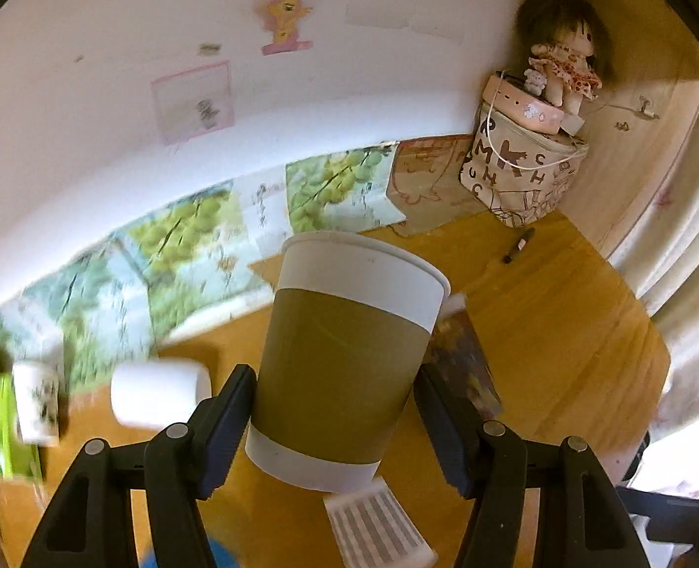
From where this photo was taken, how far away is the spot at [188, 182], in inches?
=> 10.6 in.
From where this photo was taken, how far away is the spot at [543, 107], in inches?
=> 11.8 in.
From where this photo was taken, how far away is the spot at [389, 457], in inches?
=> 9.7 in.
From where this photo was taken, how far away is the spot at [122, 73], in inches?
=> 5.9 in.
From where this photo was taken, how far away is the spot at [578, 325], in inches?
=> 13.7 in.
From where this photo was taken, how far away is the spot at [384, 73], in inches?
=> 11.2 in.
